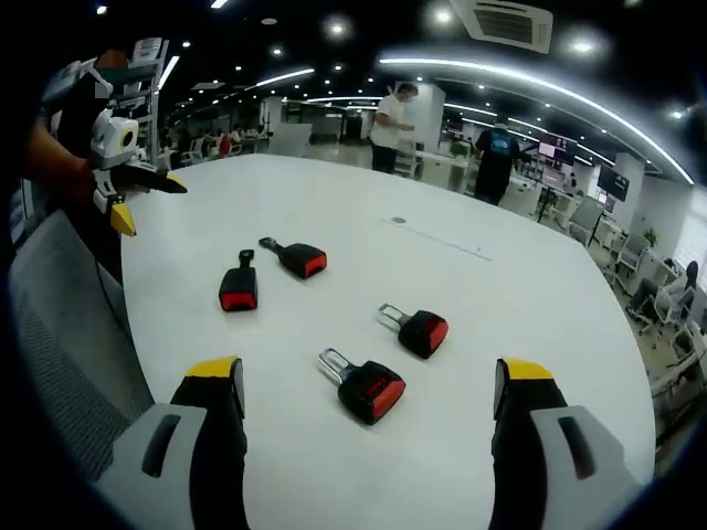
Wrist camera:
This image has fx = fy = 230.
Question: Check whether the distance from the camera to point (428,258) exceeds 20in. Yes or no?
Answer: No

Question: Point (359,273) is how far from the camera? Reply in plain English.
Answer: Point (359,273) sits 14.8in from the camera.

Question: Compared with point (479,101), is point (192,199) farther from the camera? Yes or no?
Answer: No

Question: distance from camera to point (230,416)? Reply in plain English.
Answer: Point (230,416) appears at a camera distance of 1.8in.

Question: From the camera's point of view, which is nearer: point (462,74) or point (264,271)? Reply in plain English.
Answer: Weighing point (462,74) against point (264,271) for camera distance, the nearer is point (264,271).

